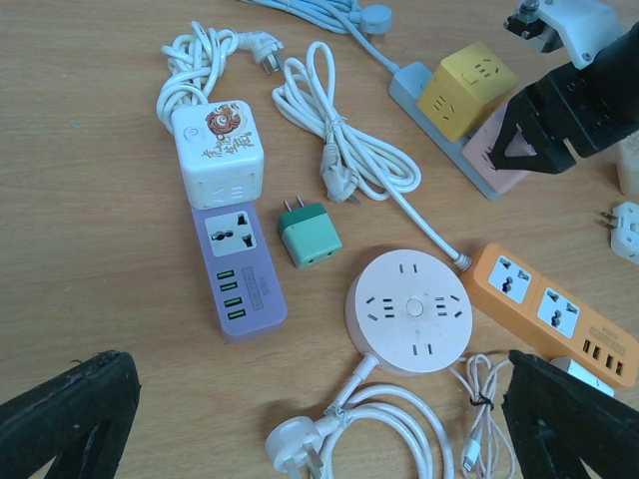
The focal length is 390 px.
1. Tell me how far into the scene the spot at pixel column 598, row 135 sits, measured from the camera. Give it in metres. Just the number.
0.27
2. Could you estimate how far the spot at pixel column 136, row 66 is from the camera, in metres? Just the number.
0.39
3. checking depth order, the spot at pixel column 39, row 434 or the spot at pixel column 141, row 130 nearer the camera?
spot at pixel column 39, row 434
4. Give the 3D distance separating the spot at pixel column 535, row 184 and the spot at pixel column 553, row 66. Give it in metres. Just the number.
0.22
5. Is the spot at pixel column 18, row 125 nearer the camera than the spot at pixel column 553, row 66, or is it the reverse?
spot at pixel column 18, row 125
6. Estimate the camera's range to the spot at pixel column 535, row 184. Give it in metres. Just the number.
0.43
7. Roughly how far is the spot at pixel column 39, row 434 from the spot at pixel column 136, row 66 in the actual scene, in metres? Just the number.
0.41
